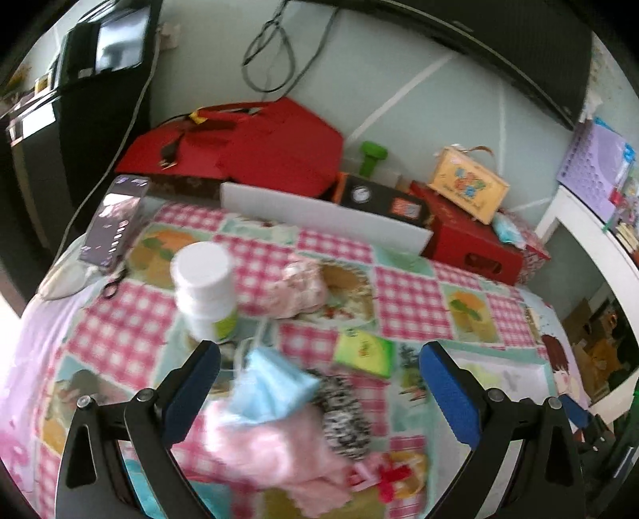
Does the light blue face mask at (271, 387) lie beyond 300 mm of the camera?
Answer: nope
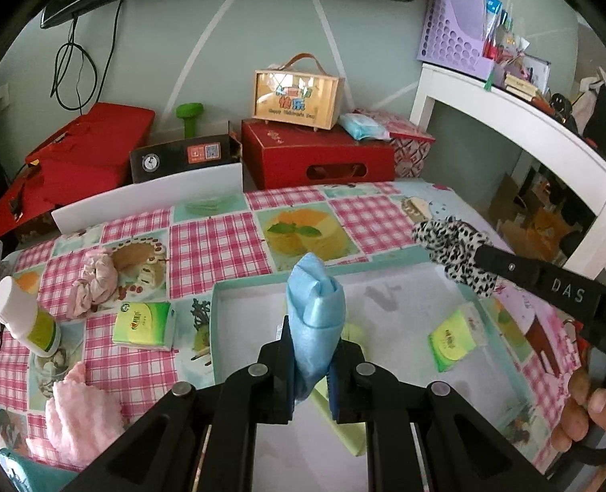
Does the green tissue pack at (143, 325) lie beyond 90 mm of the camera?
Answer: yep
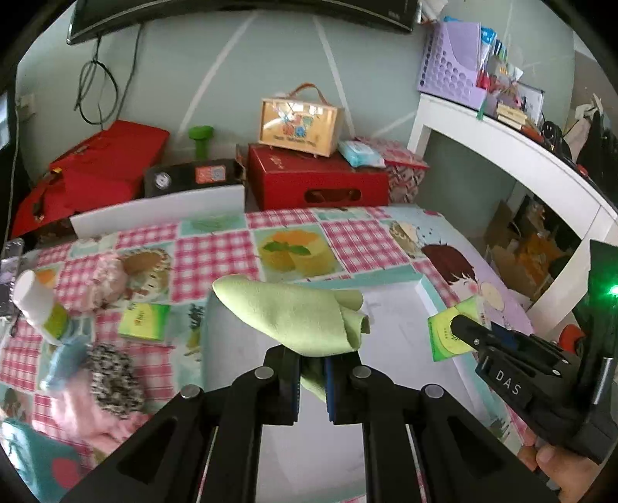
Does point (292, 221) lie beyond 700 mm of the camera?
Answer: nope
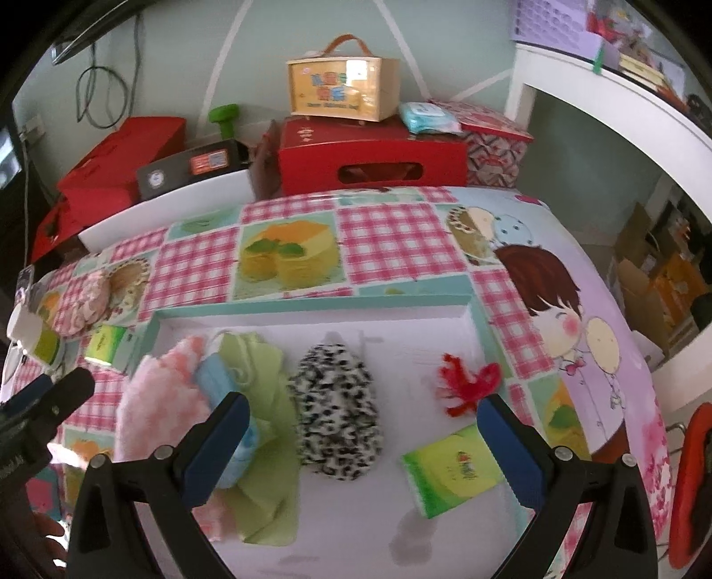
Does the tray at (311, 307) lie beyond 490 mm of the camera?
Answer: nope
